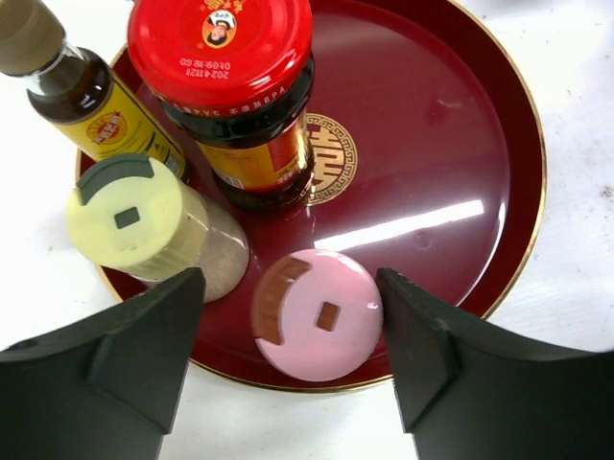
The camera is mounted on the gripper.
Of the pink jar at <321, 311> and the surface at <569, 186>, the one with the larger depth is the surface at <569, 186>.
The actual distance between the surface at <557, 68> and the pink jar at <321, 311> is close to 281 mm.
The direct distance between the surface at <269, 339> and the surface at <115, 33> works out to 293 mm.
